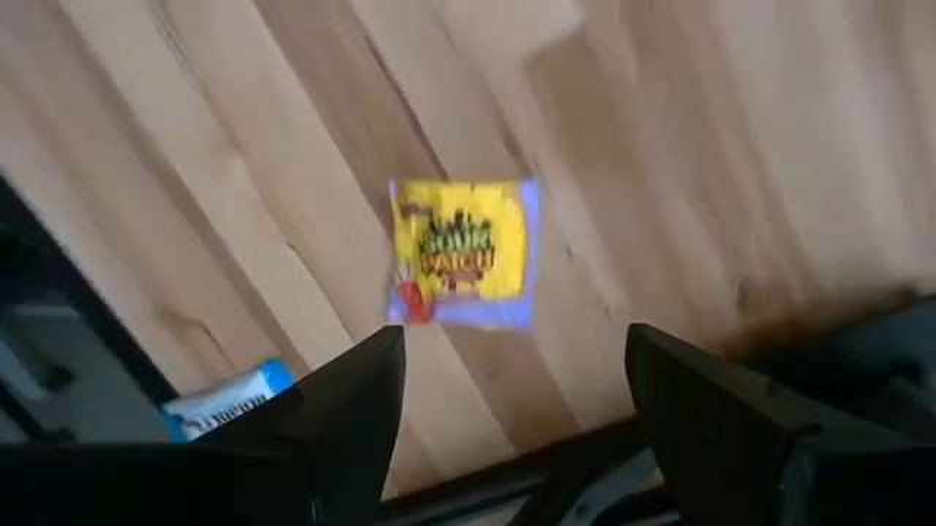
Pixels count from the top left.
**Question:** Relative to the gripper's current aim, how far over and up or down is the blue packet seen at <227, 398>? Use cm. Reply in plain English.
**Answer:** About 16.5 centimetres to the left and 12.5 centimetres down.

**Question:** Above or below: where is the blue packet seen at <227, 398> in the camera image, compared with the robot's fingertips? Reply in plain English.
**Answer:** In the camera image, the blue packet seen at <227, 398> is below the robot's fingertips.

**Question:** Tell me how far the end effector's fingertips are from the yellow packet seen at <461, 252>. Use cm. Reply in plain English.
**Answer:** 13.8 centimetres away.

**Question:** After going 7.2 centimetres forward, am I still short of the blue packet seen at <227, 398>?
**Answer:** Yep.

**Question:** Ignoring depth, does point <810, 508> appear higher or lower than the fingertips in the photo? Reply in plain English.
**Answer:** In the photo, point <810, 508> appears lower than the fingertips.

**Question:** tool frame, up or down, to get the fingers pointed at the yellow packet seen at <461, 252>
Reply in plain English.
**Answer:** To aim directly at the yellow packet seen at <461, 252>, the end effector must shift, in its own frame, down.

